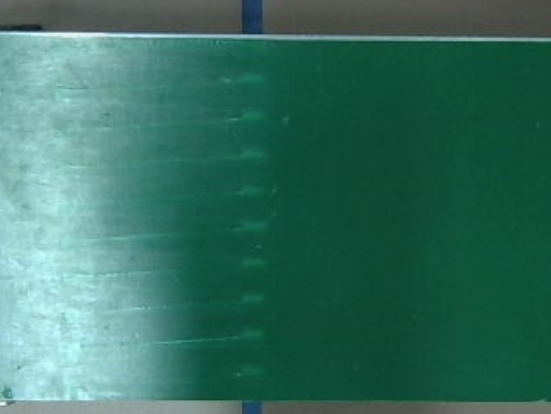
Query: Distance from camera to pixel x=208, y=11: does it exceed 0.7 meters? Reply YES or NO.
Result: NO
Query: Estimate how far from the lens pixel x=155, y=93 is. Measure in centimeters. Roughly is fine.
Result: approx. 31 centimeters
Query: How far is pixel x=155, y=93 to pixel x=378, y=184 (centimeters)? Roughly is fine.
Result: approx. 10 centimeters
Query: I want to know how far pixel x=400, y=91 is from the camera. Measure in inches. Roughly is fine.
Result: approx. 12 inches
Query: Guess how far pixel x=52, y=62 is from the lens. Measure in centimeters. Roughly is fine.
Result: approx. 30 centimeters
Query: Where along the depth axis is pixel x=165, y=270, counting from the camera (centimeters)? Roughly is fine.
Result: approx. 32 centimeters
